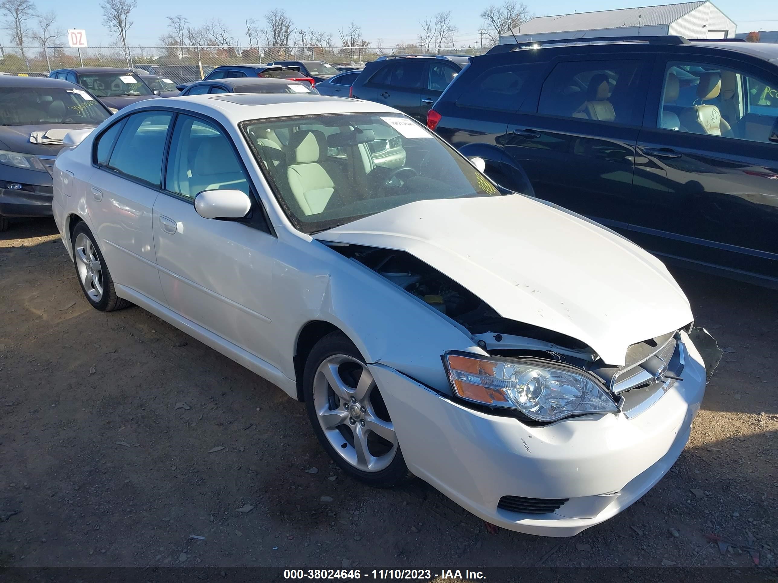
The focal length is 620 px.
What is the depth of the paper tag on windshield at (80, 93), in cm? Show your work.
Edge pixels: (68, 90), (92, 99)
Physical span ≈ 36.7 cm
Span in pixels = √((92 − 68)² + (99 − 90)²) = 26 px
Depth = focal length × physical span / span in pixels = 620 × 36.7 / 26 = 875.2 cm
